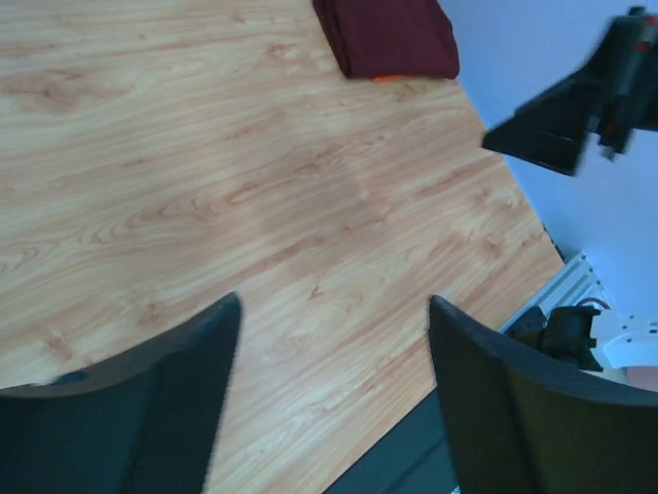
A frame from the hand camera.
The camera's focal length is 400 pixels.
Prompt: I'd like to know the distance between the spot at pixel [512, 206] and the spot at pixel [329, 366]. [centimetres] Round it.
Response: Around 49cm.

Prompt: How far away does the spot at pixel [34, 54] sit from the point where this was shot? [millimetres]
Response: 453mm from the camera.

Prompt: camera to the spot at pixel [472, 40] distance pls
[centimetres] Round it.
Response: Roughly 79cm from the viewpoint.

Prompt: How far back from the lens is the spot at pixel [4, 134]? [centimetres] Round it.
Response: Roughly 42cm.

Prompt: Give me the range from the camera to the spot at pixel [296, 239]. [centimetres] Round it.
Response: Roughly 54cm.

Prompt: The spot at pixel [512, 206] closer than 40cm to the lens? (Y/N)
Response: N

